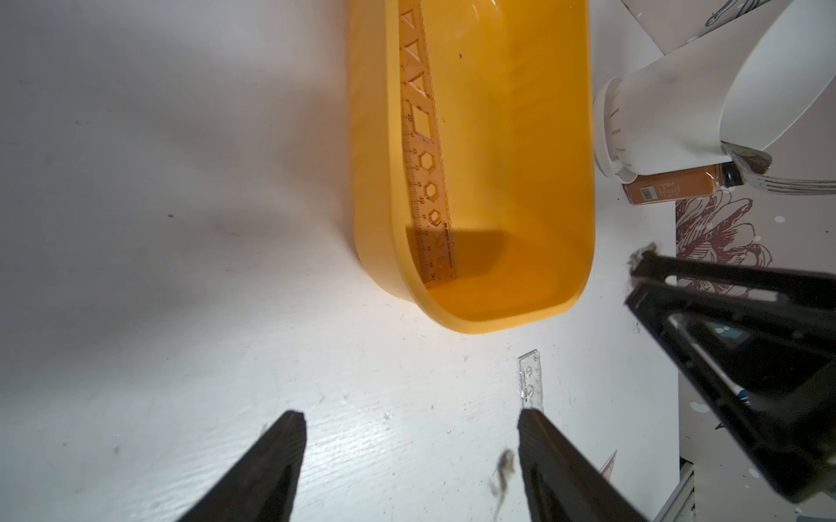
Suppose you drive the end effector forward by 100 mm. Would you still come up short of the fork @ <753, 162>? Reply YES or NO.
YES.
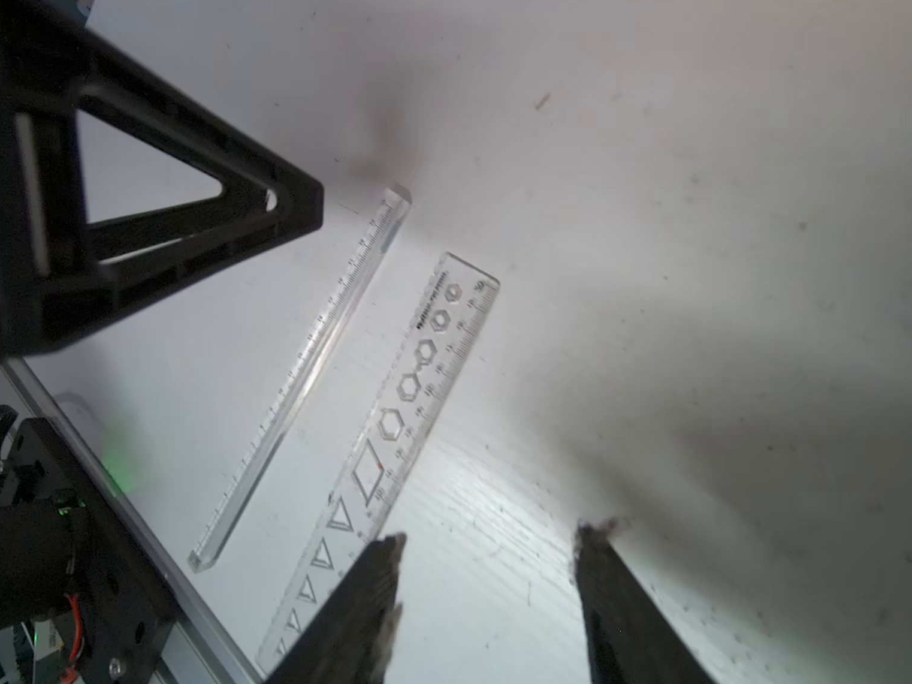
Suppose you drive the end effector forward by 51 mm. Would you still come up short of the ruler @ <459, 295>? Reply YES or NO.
YES.
